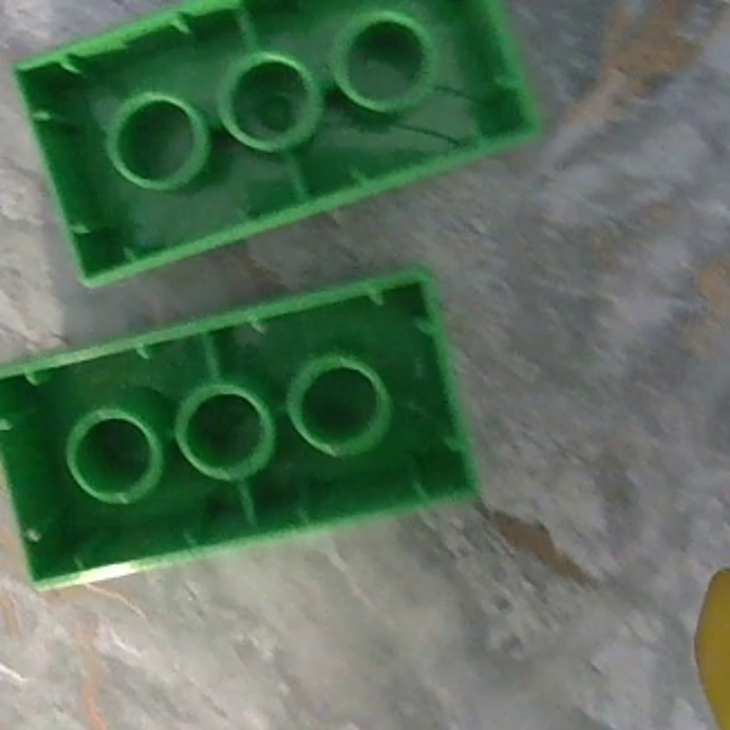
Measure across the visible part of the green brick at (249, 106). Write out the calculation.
Physical size ≈ 6.3 cm
Edge pixels: (51, 176), (503, 18)
Size in pixels = √((503 - 51)² + (176 - 18)²) = 479 px
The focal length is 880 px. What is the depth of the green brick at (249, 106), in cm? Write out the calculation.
Depth = focal length · physical size / size in pixels = 880 · 6.3 / 479 = 11.6 cm
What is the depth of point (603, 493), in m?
0.14
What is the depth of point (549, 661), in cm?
14.0
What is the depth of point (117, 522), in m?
0.13
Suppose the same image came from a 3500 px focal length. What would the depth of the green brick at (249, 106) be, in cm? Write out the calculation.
Depth = focal length · physical size / size in pixels = 3500 · 6.3 / 479 = 46.0 cm
